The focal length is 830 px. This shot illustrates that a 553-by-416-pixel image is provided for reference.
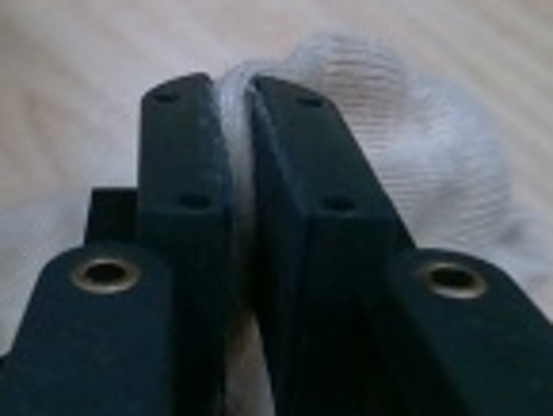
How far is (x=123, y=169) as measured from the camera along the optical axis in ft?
0.558

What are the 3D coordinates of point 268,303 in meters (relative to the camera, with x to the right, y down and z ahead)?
(-0.001, 0.009, 0.085)

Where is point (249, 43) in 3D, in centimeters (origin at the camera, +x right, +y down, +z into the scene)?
(-0.7, -3.9, 19.3)

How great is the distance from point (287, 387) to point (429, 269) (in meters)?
0.017

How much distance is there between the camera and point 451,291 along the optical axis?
0.071m

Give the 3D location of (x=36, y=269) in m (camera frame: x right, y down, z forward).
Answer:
(-0.043, 0.011, 0.146)

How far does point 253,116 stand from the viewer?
0.311 feet

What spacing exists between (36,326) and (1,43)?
0.137 meters

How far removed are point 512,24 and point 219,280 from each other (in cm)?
15.6

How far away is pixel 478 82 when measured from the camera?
19.7 centimetres

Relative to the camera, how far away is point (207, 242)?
0.074 metres

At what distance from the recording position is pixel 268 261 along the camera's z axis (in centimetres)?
8.6

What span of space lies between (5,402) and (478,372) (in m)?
0.032

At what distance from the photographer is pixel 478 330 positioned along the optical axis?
0.066 metres

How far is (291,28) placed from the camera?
19.8 centimetres

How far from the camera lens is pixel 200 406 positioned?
7.6 centimetres

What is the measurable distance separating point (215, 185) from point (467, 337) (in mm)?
26

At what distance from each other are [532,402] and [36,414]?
0.033 meters
